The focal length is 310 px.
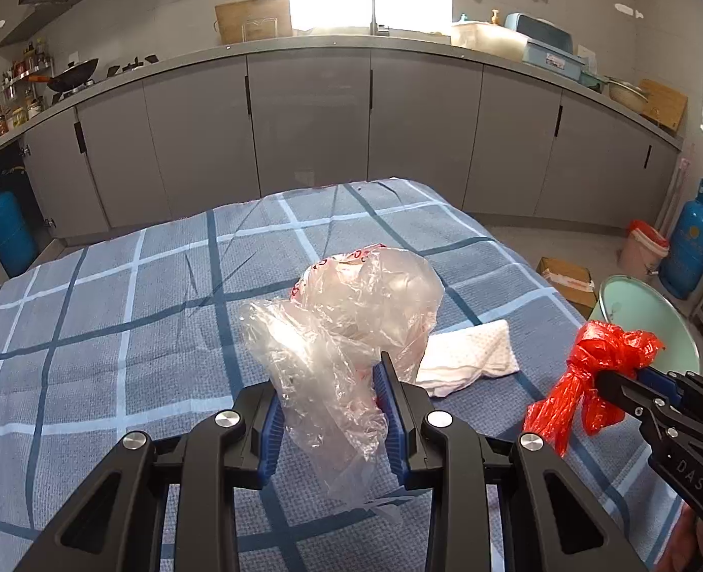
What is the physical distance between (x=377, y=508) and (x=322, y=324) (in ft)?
0.441

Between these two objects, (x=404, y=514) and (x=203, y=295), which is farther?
(x=203, y=295)

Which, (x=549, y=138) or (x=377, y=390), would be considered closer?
(x=377, y=390)

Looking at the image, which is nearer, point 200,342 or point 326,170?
point 200,342

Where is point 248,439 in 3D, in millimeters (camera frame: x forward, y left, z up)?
(71, 26, -40)

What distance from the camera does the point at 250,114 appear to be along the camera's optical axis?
961mm

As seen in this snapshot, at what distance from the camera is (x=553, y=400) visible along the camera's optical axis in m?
0.135

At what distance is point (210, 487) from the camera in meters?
0.050

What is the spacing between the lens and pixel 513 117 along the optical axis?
1003 mm

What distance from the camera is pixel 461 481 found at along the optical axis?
0.180 ft

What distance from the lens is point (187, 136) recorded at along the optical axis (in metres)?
0.976

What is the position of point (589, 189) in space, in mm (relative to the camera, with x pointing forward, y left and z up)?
(1214, -1238, 486)

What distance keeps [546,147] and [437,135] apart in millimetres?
532

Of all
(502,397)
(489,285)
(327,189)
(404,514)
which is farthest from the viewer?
(327,189)

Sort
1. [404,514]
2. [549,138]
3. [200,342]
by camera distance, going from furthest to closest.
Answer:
[549,138] > [200,342] > [404,514]

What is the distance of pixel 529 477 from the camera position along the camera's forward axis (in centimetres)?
5.3

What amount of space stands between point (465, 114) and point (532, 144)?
35.2cm

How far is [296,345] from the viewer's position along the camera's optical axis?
0.097 m

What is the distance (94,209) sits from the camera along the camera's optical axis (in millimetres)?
1082

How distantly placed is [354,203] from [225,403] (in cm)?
31.5

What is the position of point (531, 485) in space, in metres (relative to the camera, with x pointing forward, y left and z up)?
(0.050, -0.041, -0.044)

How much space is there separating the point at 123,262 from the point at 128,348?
0.487ft

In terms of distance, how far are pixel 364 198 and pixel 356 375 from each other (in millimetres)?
373
